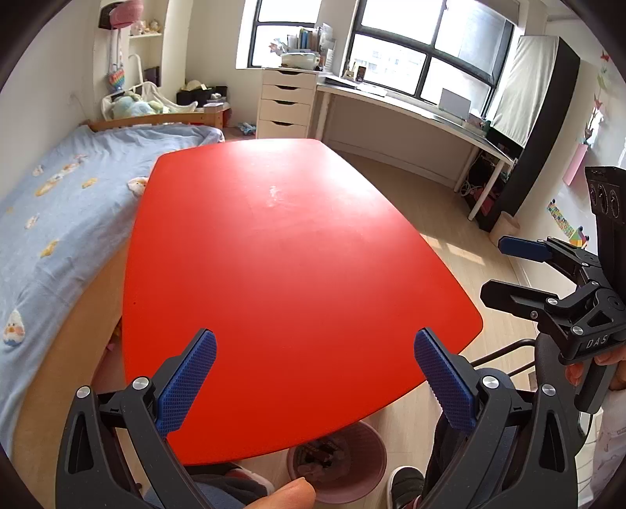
The distance separating the red table located at column 282, row 274 and the pink bin located at column 344, row 470 is roughly 0.56 m.
The depth of the pink bin located at column 344, row 470 is 0.47 m.
Relative to the camera, the red table located at column 282, row 274 sits at a depth of 0.33 m.
From the viewpoint of this photo, the long desk located at column 411, row 114 is 1.14 m away.
